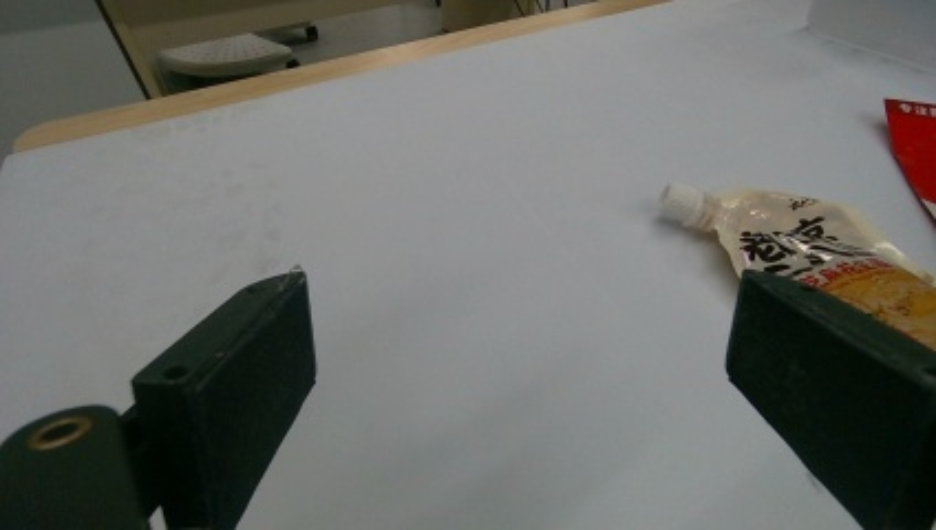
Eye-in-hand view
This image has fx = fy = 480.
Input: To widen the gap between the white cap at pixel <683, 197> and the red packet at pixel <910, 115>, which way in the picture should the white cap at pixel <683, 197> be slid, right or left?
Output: left
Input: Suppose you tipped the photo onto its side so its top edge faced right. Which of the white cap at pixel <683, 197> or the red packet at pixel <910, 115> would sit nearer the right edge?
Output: the red packet
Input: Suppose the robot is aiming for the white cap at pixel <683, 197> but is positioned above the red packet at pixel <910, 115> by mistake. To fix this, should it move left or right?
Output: left
